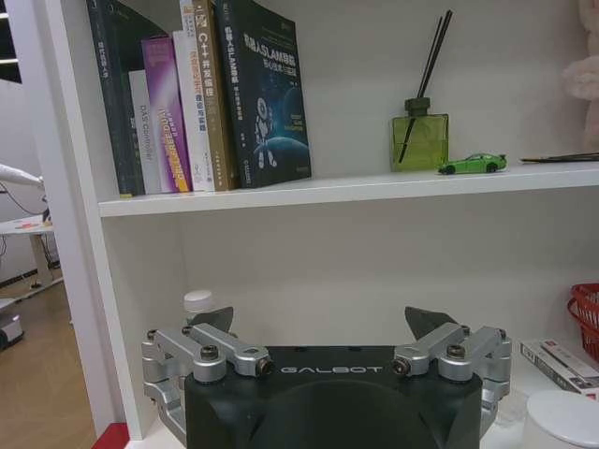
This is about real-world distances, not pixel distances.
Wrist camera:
Prompt: Length of the straight line joining the spot at pixel 437,174 and the spot at pixel 356,130? Answer in a sentence.
Response: The real-world distance between the spot at pixel 437,174 and the spot at pixel 356,130 is approximately 19.2 cm.

Prompt: From where this photo was taken, how far away is the spot at pixel 428,123? Answer in a sentence.
Response: Along the camera's viewing axis, the spot at pixel 428,123 is 60.0 cm out.

Prompt: does the camera sit more than 100 cm from the spot at pixel 317,120
(Y/N)
Response: N.

